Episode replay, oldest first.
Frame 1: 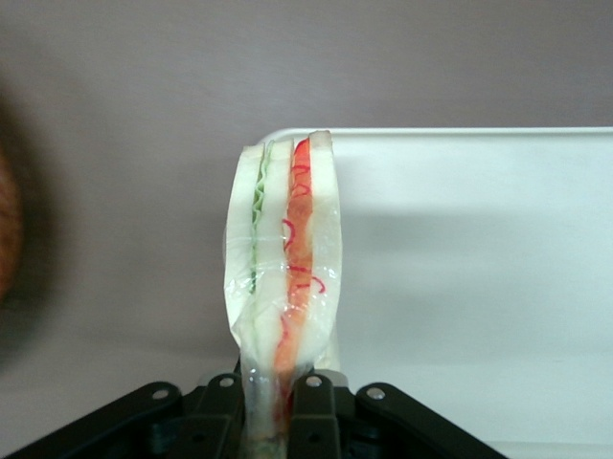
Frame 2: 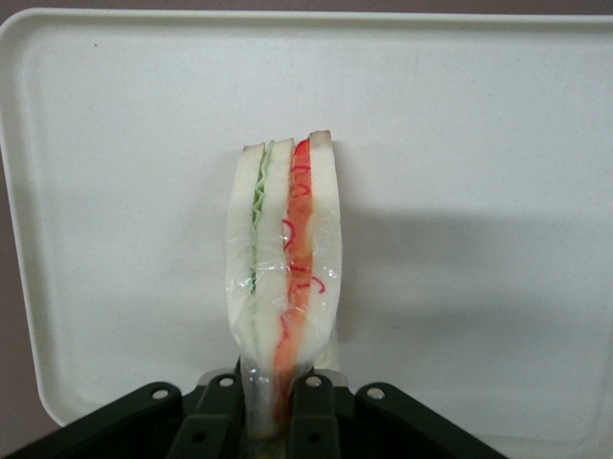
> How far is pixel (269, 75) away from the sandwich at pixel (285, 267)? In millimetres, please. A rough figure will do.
About 116 millimeters.
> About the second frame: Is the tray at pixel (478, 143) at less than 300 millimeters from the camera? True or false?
True
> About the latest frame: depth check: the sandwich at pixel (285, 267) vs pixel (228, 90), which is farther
Pixel (228, 90), by depth.
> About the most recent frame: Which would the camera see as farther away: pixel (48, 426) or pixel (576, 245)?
Pixel (48, 426) sits farther back.
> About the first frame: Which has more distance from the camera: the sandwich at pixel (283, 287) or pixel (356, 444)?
I'd go with the sandwich at pixel (283, 287).
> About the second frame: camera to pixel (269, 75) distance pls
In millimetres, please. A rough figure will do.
Roughly 204 millimeters from the viewpoint.
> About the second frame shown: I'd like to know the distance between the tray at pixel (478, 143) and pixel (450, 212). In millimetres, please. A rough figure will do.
Around 41 millimeters.
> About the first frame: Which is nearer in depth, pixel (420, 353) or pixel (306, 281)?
Pixel (306, 281) is closer.
